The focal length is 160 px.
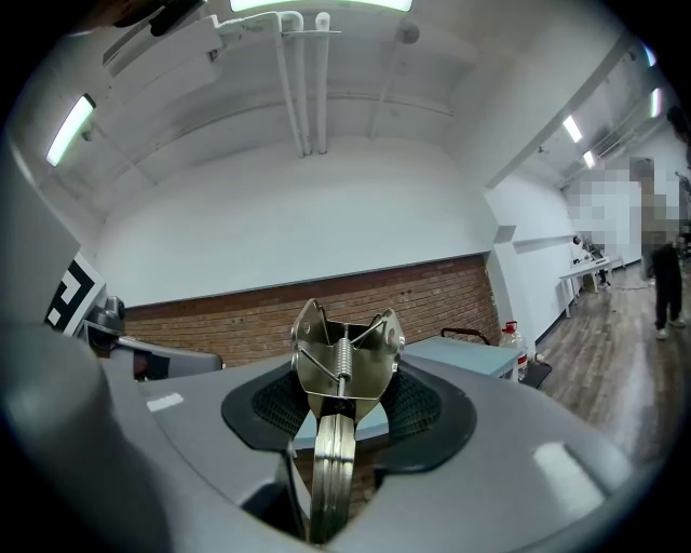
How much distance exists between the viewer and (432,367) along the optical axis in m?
0.071

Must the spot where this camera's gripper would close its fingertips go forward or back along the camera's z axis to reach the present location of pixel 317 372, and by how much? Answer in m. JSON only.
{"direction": "back", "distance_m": 0.022}

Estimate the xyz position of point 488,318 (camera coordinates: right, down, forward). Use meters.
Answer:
(1.504, 0.469, 1.373)

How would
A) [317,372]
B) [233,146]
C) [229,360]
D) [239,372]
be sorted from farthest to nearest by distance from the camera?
[233,146], [229,360], [317,372], [239,372]

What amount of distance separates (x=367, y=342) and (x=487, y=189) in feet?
7.375

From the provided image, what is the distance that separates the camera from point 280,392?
0.066 meters

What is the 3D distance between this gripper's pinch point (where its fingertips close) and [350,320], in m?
1.179

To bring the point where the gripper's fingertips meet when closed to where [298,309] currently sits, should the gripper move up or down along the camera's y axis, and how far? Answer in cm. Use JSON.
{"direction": "down", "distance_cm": 22.3}

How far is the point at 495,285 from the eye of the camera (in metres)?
1.410

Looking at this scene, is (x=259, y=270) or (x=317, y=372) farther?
(x=259, y=270)

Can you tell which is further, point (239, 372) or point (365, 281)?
point (365, 281)

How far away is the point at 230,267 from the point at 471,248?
2167 millimetres

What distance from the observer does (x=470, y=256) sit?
1.513m

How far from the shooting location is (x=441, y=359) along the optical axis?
792 millimetres

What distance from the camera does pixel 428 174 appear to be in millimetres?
1553

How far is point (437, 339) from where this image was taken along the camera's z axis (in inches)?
45.57

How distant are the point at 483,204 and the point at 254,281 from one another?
2.324 metres

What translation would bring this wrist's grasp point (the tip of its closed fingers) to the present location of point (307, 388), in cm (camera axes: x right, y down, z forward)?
(-1.5, 0.8, -3.1)

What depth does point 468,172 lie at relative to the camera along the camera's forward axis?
1.517m

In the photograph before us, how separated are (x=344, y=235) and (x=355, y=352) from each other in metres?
1.209

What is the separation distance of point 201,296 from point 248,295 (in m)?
0.396

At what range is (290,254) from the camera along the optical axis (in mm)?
1176

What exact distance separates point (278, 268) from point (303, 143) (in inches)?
50.00

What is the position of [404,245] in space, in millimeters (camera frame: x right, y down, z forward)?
(475, -236, 1294)

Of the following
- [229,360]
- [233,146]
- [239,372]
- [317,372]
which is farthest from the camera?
[233,146]

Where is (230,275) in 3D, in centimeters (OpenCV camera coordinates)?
(-89.4, 1.5, 108.7)

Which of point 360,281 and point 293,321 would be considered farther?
point 360,281
